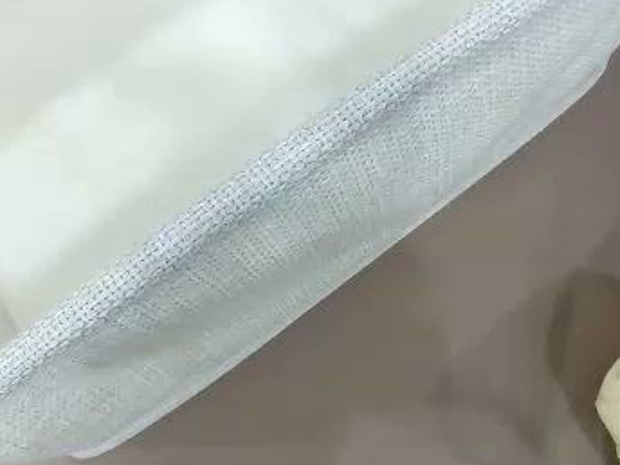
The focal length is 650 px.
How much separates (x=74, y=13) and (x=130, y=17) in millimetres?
28

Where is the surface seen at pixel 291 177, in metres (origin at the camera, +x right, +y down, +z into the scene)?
(-0.003, -0.010, 0.115)

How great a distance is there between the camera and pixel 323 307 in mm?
241

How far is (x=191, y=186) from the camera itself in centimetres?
25.1

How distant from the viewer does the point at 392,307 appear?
0.240 m

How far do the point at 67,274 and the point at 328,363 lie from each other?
0.107 metres

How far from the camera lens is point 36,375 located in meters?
0.115

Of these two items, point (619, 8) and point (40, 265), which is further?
point (40, 265)

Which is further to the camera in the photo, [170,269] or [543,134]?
[543,134]

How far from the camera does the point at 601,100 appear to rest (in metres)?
0.256

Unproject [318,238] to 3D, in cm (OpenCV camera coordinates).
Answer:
(0.2, 0.1, 15.8)

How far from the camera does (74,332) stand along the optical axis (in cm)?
11.1

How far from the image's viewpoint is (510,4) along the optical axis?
118 millimetres

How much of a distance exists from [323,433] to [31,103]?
0.605ft

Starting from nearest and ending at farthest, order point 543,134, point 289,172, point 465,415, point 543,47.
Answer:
point 289,172, point 543,47, point 465,415, point 543,134

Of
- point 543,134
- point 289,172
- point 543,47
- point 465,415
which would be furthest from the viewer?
point 543,134

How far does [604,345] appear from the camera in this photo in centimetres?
23.3

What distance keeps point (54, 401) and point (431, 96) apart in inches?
4.08

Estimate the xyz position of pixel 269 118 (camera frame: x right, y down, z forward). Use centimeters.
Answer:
(-1.6, -4.5, 25.6)

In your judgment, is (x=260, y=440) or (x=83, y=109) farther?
(x=83, y=109)

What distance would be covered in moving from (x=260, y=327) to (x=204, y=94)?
0.351 feet

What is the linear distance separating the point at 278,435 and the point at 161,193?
103 millimetres

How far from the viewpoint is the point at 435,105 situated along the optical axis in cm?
13.2
